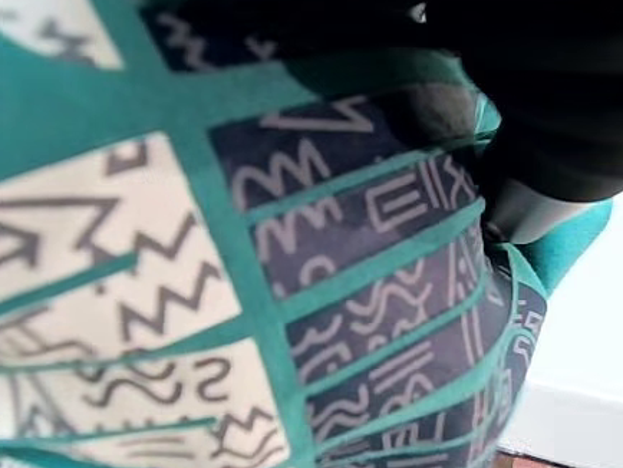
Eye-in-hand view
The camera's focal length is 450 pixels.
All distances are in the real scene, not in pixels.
What's the straight distance from the spot at pixel (91, 115) over to the spot at pixel (491, 415)? -> 0.081 m
Would you say the spot at pixel (491, 415) is behind the spot at pixel (66, 170), depth-wise, from the camera's view? (Y/N) -> Y
what is distance between the spot at pixel (422, 381) and the spot at pixel (470, 359) -> 0.010 m
i need the depth for the spot at pixel (91, 115) -> 0.051 m
how far is it the spot at pixel (260, 389) to the spot at pixel (66, 170) -> 0.036 m
Compute the depth of the spot at pixel (470, 359) in camera coordinates. -> 0.075 m
How far does the spot at pixel (260, 389) lie from the point of view of this shot? -> 0.064 m
